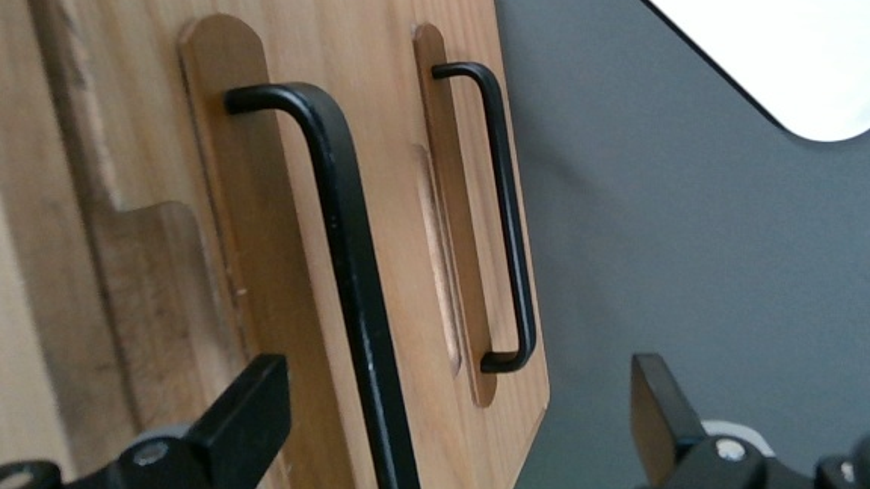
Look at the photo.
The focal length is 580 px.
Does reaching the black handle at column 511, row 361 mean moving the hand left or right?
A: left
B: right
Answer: B
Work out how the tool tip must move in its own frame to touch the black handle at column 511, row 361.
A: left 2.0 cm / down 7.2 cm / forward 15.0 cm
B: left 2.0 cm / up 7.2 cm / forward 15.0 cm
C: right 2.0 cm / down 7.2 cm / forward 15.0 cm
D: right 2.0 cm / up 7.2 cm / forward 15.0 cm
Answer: C
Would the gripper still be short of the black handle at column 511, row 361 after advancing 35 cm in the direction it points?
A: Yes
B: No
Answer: B
